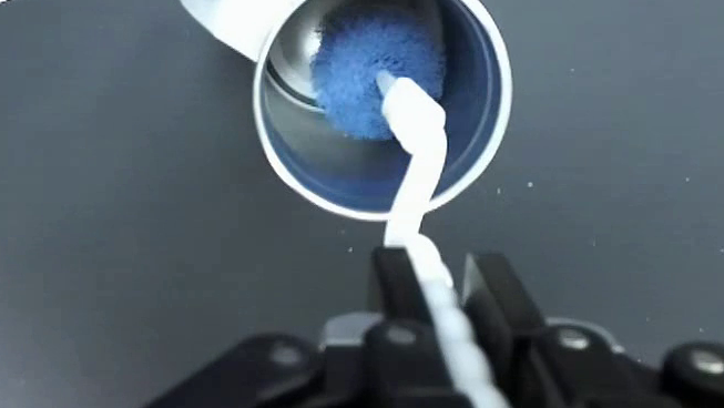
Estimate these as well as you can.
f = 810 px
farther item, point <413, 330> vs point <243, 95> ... point <243, 95>
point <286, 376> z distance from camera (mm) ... 114
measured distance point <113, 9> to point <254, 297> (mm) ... 200
